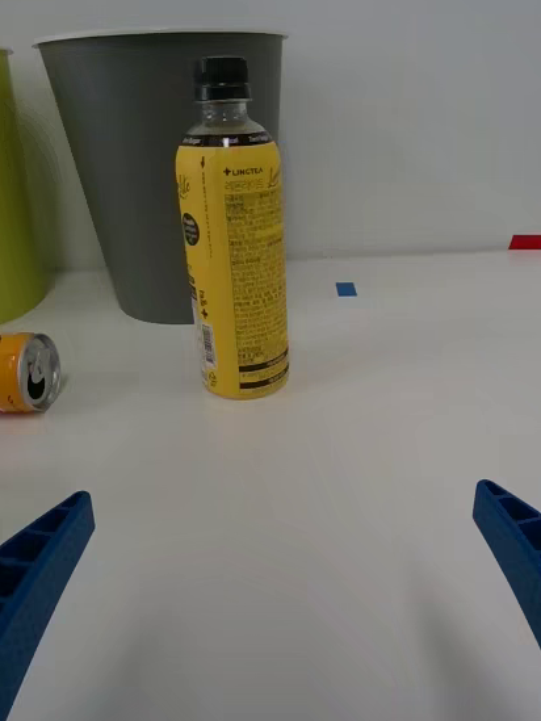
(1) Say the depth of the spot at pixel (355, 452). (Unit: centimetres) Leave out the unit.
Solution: 30.3
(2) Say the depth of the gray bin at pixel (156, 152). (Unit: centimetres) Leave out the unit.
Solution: 38.8
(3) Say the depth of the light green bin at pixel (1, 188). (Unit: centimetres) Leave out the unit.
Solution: 46.1
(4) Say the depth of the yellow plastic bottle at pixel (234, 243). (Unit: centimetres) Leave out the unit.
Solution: 30.1
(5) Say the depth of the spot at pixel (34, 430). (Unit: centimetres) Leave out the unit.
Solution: 33.9
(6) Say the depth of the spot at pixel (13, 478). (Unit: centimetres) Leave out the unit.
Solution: 29.7
